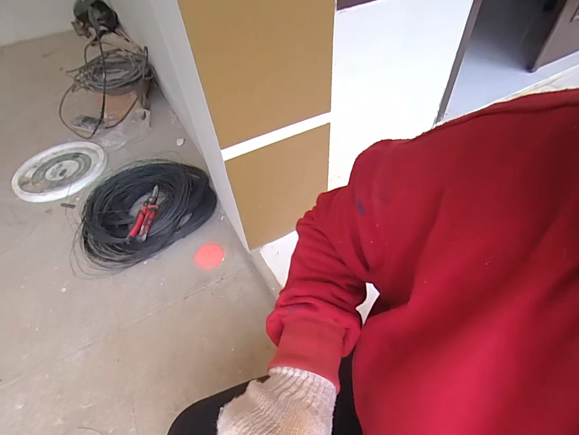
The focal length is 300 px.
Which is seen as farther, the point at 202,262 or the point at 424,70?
the point at 424,70

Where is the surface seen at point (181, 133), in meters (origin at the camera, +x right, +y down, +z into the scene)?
(-0.408, -0.317, 1.141)

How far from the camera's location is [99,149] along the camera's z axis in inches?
41.95

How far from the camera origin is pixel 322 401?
9.83 inches

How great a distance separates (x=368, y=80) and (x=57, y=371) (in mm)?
1531

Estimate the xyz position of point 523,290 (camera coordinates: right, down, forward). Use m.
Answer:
(0.119, 0.037, 0.154)

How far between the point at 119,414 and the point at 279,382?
515 mm

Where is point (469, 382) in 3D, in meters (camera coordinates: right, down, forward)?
(0.111, 0.101, 0.185)

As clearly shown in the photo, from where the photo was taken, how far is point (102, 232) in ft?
2.631

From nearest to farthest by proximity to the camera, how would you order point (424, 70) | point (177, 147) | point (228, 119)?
point (228, 119)
point (177, 147)
point (424, 70)

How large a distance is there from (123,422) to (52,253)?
52.4 centimetres

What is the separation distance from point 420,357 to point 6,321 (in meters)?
0.927

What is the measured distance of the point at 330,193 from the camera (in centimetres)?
35.7

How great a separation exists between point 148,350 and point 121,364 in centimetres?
5.8

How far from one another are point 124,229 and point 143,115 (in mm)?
570

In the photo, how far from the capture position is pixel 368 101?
1601 millimetres

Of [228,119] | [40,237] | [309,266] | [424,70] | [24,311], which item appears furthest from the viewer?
[424,70]

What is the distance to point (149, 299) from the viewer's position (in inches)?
28.96

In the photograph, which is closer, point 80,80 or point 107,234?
point 107,234

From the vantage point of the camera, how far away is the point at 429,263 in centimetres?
19.6

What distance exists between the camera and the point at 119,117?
3.870 feet

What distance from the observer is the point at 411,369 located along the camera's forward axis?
0.737ft

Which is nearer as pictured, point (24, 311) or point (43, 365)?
point (43, 365)
